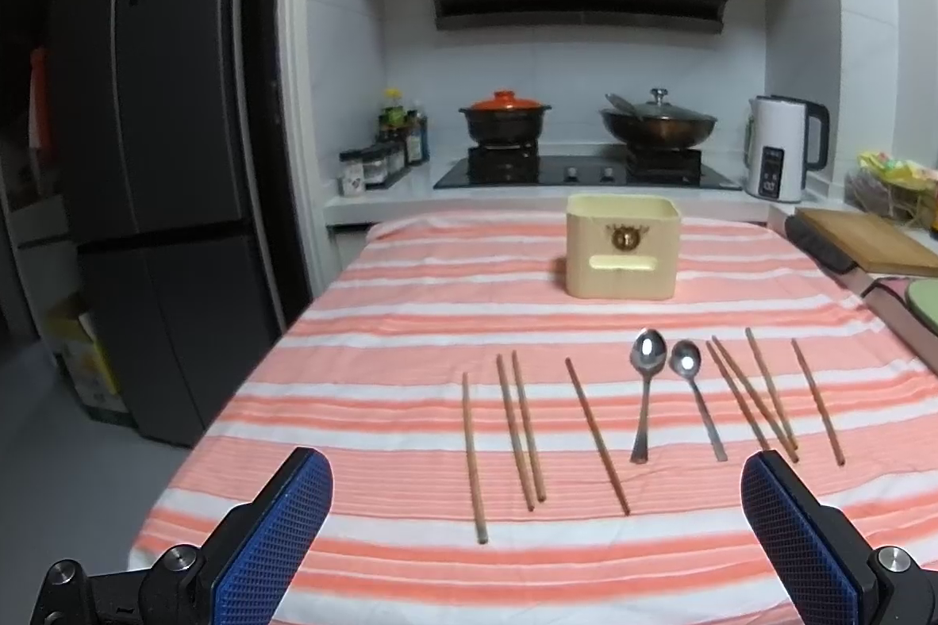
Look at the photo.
The real width of the cream utensil box is roughly 15.7 centimeters.
Comparing the striped cloth with the cream utensil box, the object at greater depth is the cream utensil box.
From the lens, the thin wooden stick @ (593, 424) is about 45.4 centimeters away.
Measured point to point, the cream utensil box @ (619, 238) and the kettle @ (778, 166) are 57.7 centimeters apart.
The kettle @ (778, 166) has a depth from the camera of 96.8 centimeters.
